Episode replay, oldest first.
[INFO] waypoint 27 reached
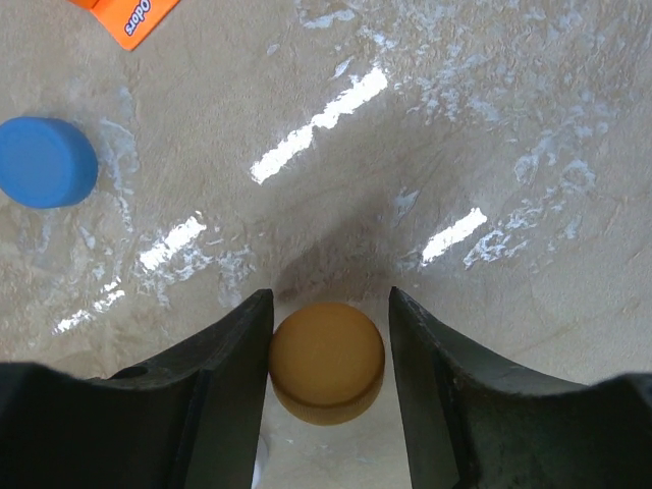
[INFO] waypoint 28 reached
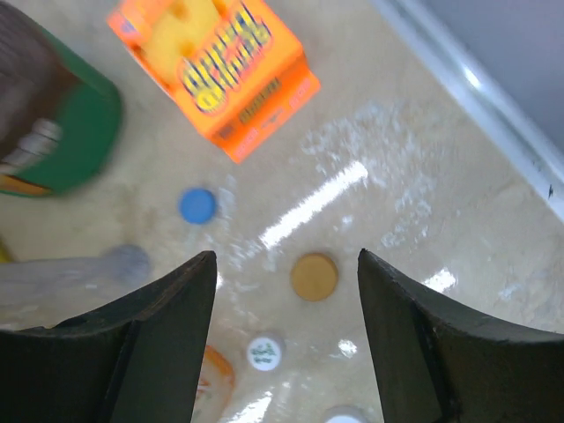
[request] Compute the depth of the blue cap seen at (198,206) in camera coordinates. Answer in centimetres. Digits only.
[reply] 30.3
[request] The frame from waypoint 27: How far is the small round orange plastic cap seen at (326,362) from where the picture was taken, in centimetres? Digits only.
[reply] 12.7
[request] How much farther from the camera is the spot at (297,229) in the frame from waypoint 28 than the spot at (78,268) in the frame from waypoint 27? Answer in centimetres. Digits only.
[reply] 14.1
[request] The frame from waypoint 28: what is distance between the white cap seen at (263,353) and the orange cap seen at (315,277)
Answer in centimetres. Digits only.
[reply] 7.8
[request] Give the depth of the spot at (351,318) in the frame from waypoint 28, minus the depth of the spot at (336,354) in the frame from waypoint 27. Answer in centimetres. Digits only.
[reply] 16.3
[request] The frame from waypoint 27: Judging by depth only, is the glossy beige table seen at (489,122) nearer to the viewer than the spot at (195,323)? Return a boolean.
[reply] True
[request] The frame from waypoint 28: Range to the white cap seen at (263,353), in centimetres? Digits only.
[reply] 29.2
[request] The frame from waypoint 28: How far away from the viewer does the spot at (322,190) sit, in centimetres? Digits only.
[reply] 29.8
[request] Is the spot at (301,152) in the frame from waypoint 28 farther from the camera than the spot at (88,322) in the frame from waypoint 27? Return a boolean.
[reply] True
